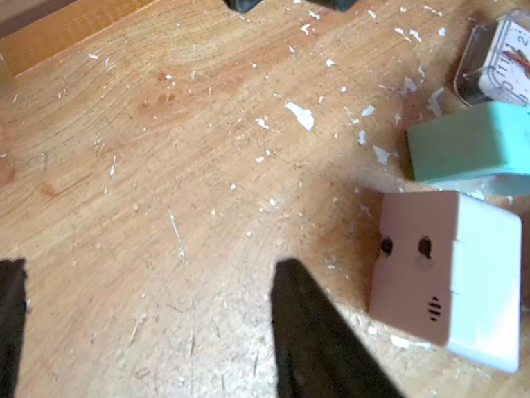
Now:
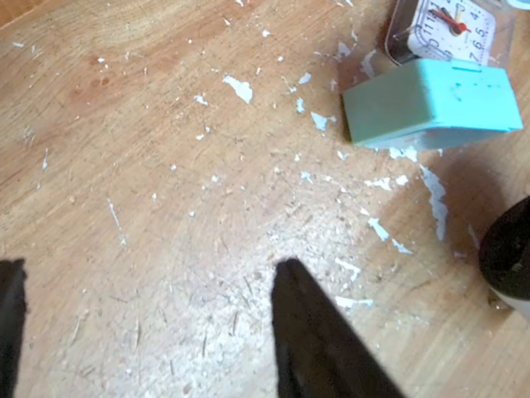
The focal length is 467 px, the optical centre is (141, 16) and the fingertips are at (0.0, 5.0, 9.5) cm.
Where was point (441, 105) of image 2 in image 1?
[514, 150]
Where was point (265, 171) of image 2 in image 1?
[324, 200]
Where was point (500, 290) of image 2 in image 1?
out of view
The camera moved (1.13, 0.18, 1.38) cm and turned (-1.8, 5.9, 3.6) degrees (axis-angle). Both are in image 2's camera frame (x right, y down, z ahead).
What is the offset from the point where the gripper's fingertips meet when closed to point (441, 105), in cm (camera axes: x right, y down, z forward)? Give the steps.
Same point in image 1: (514, 150)
Lens distortion: small
Corrected for the turn = (514, 150) rotated by (1.8, -5.9, -3.6) degrees = (445, 105)
Parallax in x = 445 - 441 = 4 px, too small to triangulate
Estimated depth ≈ 22.1 cm
Right of the camera ≈ 14.2 cm
Down from the camera ≈ 3.9 cm
From the fingertips = (right, down, depth) - fingertips = (14.2, 3.9, 22.1) - (0.0, 5.0, 9.5) = (14.2, -1.1, 12.6) cm
Between the fingers? no
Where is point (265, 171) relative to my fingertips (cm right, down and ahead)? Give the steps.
Same point in image 1: (324, 200)
Lens distortion: small
Corrected for the turn = (324, 200) rotated by (1.8, -5.9, -3.6) degrees = (279, 167)
Parallax in x = 279 - 265 = 14 px
Pixels from centre = 279 - 141 = 138 px
Depth = (focal length · move right - pixels from centre · move ahead) / parallax = (467 · 1.13 - 138 · 1.38) / 14 = (527.71 - 190.44) / 14 = 337.27 / 14 = 24.1 cm
Right of the camera ≈ 6.4 cm
Down from the camera ≈ 7.5 cm
From the fingertips = (right, down, depth) - fingertips = (6.4, 7.5, 24.1) - (0.0, 5.0, 9.5) = (6.4, 2.5, 14.6) cm
Between the fingers? no
